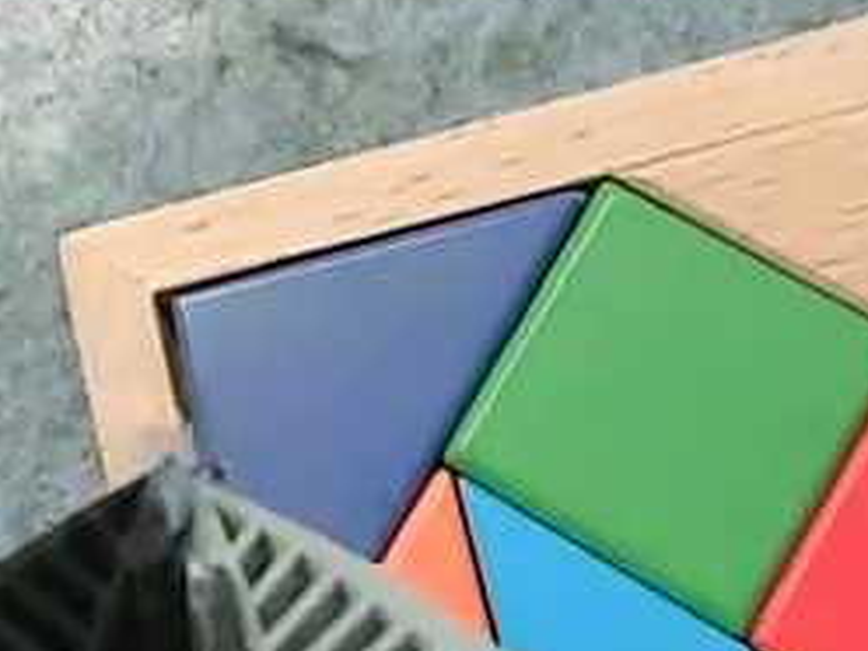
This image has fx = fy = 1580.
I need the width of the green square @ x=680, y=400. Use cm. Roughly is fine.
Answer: 3
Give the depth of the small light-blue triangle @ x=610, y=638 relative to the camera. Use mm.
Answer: 161
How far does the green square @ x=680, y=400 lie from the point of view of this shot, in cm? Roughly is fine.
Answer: 16
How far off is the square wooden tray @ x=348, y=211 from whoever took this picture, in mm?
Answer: 174
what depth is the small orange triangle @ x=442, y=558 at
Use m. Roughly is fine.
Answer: 0.17
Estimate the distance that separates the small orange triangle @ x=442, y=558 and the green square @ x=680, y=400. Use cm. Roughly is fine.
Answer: 3
